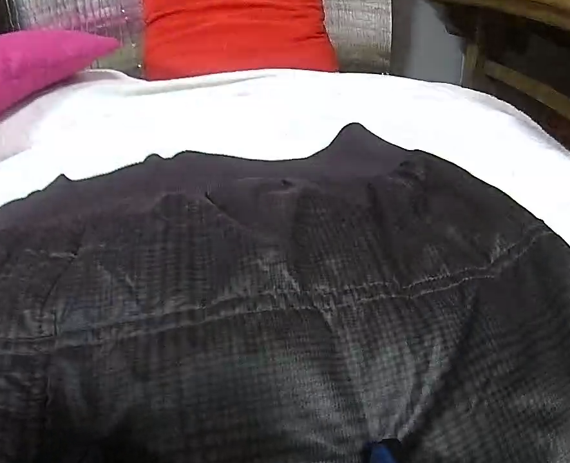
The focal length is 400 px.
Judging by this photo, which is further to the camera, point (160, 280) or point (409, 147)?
point (409, 147)

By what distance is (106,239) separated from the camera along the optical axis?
0.177m

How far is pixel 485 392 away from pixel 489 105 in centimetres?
60.5

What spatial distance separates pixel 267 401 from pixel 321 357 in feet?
0.072

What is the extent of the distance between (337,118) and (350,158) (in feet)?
0.663

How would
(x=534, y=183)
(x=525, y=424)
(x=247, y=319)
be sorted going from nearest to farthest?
1. (x=525, y=424)
2. (x=247, y=319)
3. (x=534, y=183)

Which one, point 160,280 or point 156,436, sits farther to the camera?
point 160,280

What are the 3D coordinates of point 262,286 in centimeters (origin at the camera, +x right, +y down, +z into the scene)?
(-0.8, 2.0, 14.2)

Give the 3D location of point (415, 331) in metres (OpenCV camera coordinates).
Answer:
(0.043, 0.031, 0.123)

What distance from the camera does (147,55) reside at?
2.452 feet

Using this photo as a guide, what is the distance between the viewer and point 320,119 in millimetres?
441

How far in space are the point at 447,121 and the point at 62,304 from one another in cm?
46.7

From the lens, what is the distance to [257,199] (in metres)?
0.196

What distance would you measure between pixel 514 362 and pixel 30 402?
16.6 cm

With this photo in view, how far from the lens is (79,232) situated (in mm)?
186

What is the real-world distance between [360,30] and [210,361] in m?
0.991

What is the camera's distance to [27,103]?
20.47 inches

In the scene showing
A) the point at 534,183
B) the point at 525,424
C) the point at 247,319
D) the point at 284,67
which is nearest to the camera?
the point at 525,424

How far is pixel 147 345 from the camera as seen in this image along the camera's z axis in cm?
12.3

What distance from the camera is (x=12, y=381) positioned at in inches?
4.37

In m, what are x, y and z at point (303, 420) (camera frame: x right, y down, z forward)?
(0.006, 0.052, 0.101)

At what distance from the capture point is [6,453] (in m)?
0.088

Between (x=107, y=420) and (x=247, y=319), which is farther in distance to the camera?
(x=247, y=319)
